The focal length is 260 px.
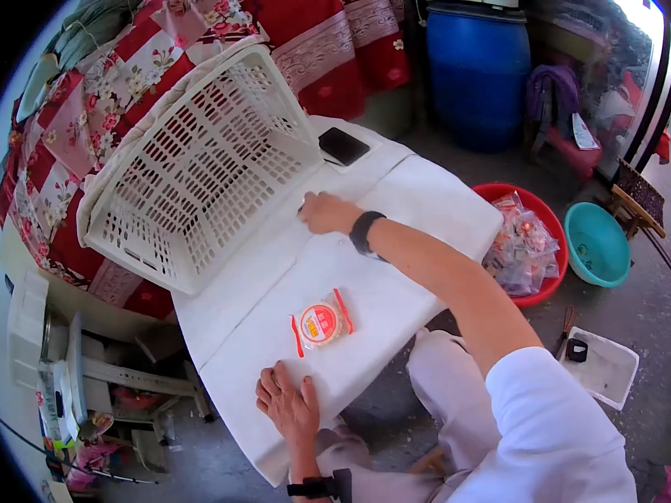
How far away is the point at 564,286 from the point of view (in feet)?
2.323

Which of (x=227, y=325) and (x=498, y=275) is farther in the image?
(x=498, y=275)

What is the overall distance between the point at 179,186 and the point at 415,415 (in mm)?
1017

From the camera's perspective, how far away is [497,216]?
402mm

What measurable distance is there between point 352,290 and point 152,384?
38.48 inches

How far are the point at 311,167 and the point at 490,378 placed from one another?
56.6 centimetres

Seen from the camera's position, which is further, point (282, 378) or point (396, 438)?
point (396, 438)

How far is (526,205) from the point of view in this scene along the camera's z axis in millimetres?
744

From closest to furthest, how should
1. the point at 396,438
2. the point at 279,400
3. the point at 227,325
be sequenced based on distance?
the point at 279,400, the point at 227,325, the point at 396,438

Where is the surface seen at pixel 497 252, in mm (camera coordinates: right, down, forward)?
(525, -3, 722)

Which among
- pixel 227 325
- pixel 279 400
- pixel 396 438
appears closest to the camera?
pixel 279 400

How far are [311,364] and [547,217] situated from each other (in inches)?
35.15

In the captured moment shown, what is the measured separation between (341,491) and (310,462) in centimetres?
6.8

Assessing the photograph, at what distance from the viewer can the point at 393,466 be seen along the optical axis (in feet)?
2.019

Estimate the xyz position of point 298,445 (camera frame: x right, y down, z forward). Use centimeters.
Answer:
(-6.4, 29.4, 31.1)

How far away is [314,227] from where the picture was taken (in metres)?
0.440

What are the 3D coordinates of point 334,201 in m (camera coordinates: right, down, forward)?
(-0.003, -0.085, 0.434)

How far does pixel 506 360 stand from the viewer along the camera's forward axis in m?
0.164

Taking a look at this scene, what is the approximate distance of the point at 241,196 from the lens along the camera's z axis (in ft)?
2.144

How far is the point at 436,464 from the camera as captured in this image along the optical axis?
1.851 ft

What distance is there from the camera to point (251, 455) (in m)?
0.364

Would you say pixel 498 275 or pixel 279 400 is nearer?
pixel 279 400

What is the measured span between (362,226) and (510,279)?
0.601 meters
